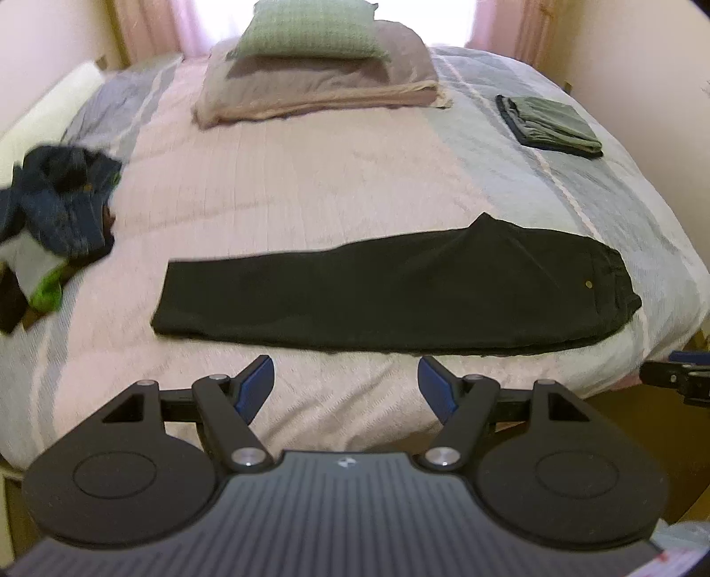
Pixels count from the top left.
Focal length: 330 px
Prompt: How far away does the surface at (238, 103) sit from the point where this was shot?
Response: around 764 mm

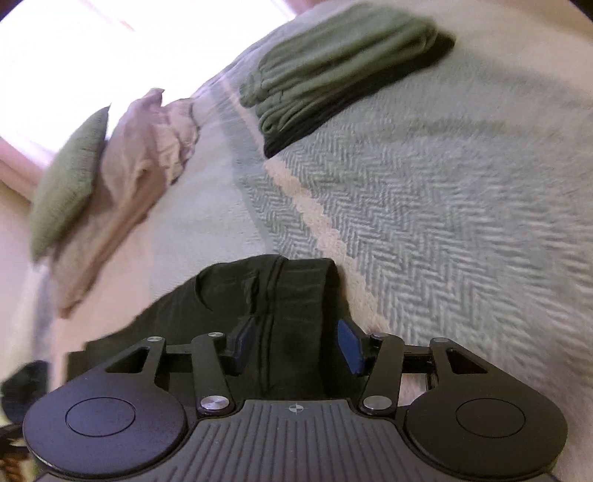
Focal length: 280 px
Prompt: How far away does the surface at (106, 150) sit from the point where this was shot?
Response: around 547 mm

